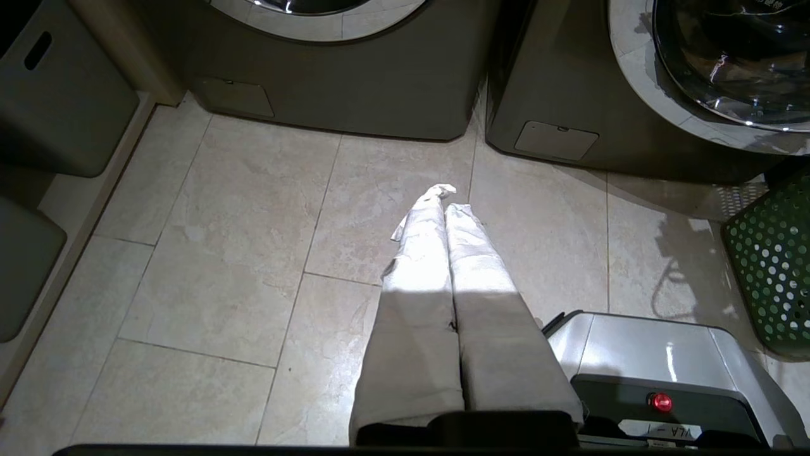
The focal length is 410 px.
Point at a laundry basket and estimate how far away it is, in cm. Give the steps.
Pixel: (766, 233)
Endpoints: (766, 193), (766, 347)
Size in pixels = 347 − 193 = 154 px
True size ≈ 32.3 cm
Distance from the camera = focal length × true size / size in pixels = 410 × 32.3 / 154 = 86.0 cm
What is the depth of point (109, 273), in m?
0.898
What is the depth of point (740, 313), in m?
0.904
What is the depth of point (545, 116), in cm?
88.3
